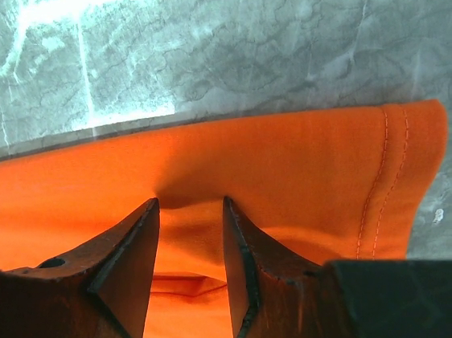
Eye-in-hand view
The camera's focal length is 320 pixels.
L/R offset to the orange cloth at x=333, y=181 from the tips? 5.9 centimetres right.
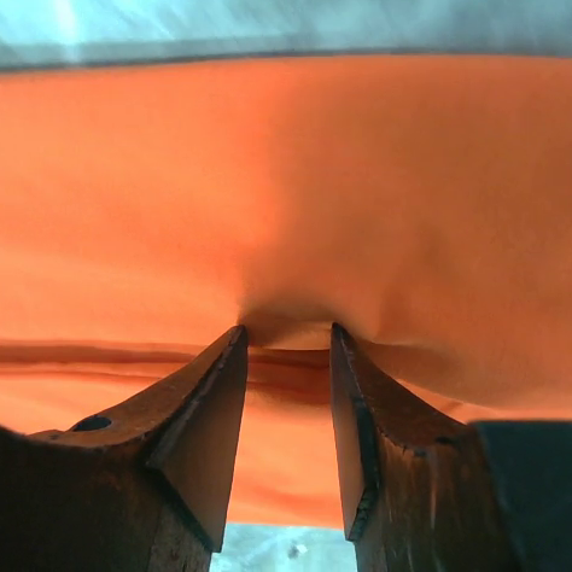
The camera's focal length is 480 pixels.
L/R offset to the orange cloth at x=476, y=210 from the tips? 4.6 centimetres right.
